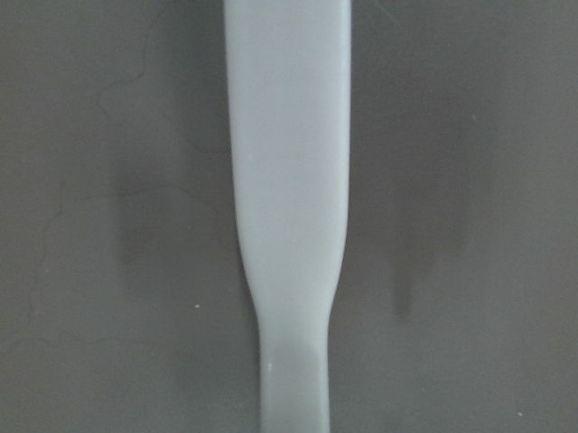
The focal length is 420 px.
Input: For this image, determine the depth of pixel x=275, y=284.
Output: 0.158 metres
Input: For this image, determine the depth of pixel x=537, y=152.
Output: 0.190 metres
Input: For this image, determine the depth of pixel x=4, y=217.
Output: 0.190 metres
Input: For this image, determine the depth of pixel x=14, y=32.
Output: 0.175 metres
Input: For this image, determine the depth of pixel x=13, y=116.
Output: 0.182 metres
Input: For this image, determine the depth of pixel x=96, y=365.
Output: 0.205 metres
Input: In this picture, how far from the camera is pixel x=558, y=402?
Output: 0.214 metres
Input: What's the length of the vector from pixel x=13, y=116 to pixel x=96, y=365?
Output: 0.122 metres
